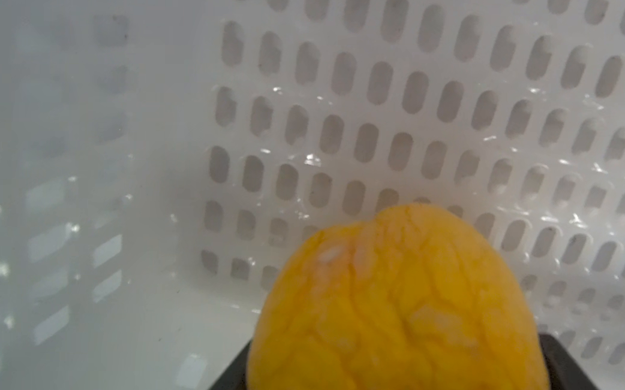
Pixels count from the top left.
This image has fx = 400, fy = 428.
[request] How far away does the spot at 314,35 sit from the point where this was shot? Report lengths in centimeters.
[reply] about 10.0 cm
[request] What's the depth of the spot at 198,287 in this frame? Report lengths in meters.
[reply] about 0.146 m
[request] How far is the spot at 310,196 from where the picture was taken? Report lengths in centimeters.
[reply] about 12.4 cm
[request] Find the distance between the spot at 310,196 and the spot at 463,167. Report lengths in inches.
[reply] about 1.8 in
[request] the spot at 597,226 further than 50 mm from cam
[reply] yes
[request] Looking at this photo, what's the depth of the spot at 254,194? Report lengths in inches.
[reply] about 5.0 in
